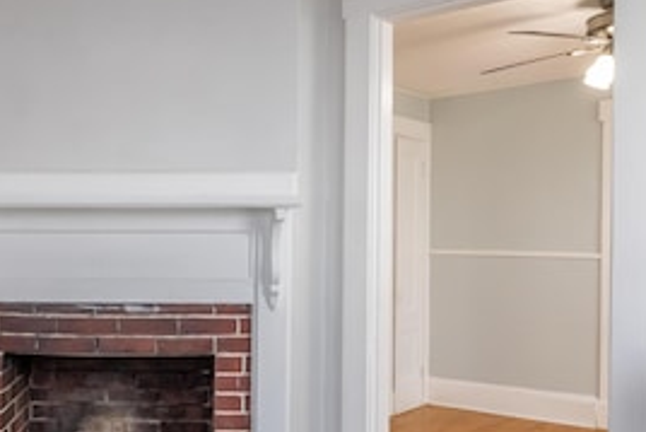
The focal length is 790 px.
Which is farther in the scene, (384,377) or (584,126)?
(584,126)

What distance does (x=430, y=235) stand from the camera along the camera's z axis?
6.59 m

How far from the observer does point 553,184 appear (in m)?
6.09

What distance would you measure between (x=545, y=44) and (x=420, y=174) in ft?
5.33

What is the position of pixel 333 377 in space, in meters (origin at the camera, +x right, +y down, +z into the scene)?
(0.04, 0.65, 3.19)

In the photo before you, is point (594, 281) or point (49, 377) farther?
point (594, 281)

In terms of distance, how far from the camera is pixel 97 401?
3.18m

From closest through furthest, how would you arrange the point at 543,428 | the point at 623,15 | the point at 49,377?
the point at 623,15 < the point at 49,377 < the point at 543,428

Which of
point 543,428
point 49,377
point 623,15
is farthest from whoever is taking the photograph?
point 543,428

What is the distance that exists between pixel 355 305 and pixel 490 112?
11.5 ft

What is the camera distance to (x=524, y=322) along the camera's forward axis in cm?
613

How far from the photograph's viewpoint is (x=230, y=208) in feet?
9.20

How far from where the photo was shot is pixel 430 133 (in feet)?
21.6

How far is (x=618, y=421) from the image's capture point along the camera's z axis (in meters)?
2.60

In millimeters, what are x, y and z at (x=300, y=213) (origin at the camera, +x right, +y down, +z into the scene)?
(-97, -4, 3089)

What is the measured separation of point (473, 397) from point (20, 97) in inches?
178

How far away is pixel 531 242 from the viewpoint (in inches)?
242

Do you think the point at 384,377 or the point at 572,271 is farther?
the point at 572,271

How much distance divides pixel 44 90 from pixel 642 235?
77.6 inches

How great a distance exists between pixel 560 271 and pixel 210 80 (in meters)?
3.81

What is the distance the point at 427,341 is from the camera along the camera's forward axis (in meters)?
6.52

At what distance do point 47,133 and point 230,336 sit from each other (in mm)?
985

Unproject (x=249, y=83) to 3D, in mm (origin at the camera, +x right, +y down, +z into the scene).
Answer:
(-277, -473, 2954)
